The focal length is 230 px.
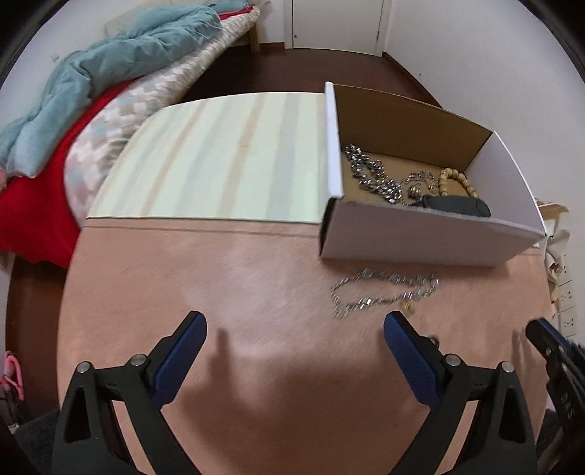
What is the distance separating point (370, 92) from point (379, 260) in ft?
0.440

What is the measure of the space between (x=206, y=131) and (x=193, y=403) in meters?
0.264

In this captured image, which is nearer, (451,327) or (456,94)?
(451,327)

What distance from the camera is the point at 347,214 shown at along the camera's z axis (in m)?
0.101

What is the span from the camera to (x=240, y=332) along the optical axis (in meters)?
0.136

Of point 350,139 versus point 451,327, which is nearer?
point 451,327

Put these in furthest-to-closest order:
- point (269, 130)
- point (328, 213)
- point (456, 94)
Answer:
point (456, 94) > point (269, 130) > point (328, 213)

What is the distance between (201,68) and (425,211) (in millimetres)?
707

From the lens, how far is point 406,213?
0.093 m

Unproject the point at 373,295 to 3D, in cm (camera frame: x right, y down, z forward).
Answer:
(5.4, 3.3, 14.5)

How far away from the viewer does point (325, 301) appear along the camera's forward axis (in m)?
0.144

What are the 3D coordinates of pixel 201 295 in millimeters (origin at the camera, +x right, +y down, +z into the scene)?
(-65, 34, 145)

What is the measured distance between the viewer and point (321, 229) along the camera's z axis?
0.127 m

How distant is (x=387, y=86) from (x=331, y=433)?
5.636 ft

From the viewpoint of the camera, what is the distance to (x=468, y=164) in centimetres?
18.3

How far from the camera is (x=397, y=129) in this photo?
0.554ft

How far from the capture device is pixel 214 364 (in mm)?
126
